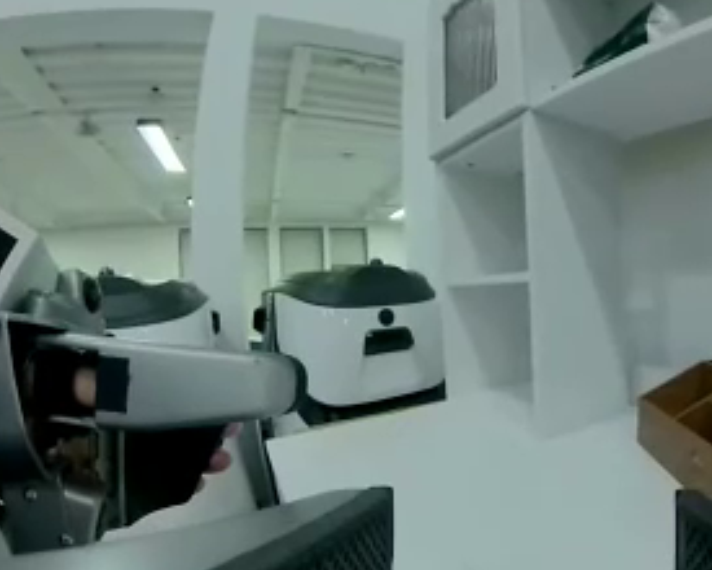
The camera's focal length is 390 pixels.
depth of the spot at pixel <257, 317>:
1.567 meters.
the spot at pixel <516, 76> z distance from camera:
0.519 meters.
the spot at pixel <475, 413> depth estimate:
0.680 meters.
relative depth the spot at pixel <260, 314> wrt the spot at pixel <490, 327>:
0.773 meters.
